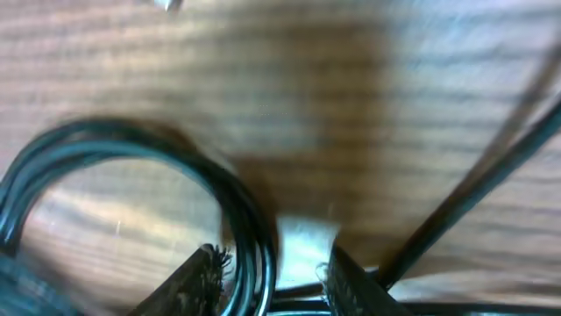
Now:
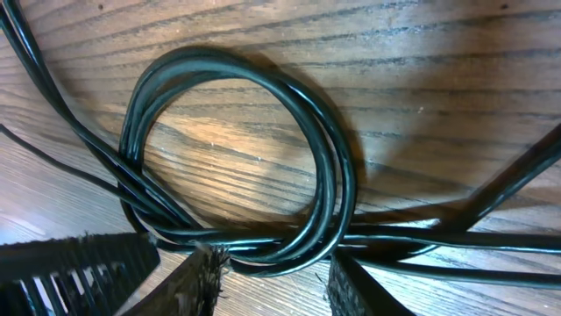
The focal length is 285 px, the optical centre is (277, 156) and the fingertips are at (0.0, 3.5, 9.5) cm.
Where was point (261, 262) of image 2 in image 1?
out of view
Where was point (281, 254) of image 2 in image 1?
out of view
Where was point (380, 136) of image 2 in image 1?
[296, 226]
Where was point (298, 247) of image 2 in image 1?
out of view
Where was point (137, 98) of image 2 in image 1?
[19, 172]
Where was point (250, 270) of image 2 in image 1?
out of view
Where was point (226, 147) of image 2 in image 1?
[134, 233]
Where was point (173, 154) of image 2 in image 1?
[63, 237]
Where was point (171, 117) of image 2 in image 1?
[63, 194]
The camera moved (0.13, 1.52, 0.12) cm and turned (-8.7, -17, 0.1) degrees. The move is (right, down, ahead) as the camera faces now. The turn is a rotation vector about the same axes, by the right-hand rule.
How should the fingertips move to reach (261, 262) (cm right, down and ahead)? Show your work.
Match in image 1: out of view, so can't triangulate
Estimated depth ≈ 13.2 cm
Right of the camera = (x − centre x) × depth ÷ focal length = (261 − 277) × 13.2 ÷ 285 = -0.7 cm
Down from the camera = (y − centre y) × depth ÷ focal length = (262 − 156) × 13.2 ÷ 285 = 4.9 cm
From the fingertips = (right, down, depth) − fingertips = (-0.7, 4.9, 13.2) − (0.0, 3.5, 9.5) = (-0.7, 1.4, 3.7) cm
Between the fingers? no
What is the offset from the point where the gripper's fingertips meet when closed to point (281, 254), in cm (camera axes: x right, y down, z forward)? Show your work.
Match in image 1: out of view, so can't triangulate
Estimated depth ≈ 12.3 cm
Right of the camera = (x − centre x) × depth ÷ focal length = (281 − 277) × 12.3 ÷ 285 = 0.2 cm
Down from the camera = (y − centre y) × depth ÷ focal length = (254 − 156) × 12.3 ÷ 285 = 4.2 cm
From the fingertips = (right, down, depth) − fingertips = (0.2, 4.2, 12.3) − (0.0, 3.5, 9.5) = (0.2, 0.7, 2.8) cm
Between the fingers? no
